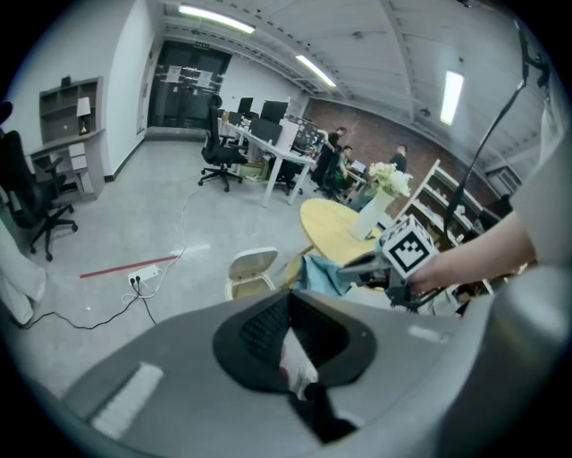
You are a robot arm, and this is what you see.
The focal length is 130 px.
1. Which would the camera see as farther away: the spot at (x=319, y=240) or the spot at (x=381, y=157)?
The spot at (x=381, y=157)
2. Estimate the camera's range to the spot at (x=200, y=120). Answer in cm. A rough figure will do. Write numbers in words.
Two hundred ninety-four centimetres
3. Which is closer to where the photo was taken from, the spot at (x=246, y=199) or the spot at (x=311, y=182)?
The spot at (x=246, y=199)
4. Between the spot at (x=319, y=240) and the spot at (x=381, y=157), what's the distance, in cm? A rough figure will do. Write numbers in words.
Three hundred eighty centimetres
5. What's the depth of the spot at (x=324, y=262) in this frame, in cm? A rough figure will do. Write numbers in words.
Thirty-two centimetres
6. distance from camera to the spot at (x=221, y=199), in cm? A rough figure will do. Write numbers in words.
One hundred fifty-eight centimetres
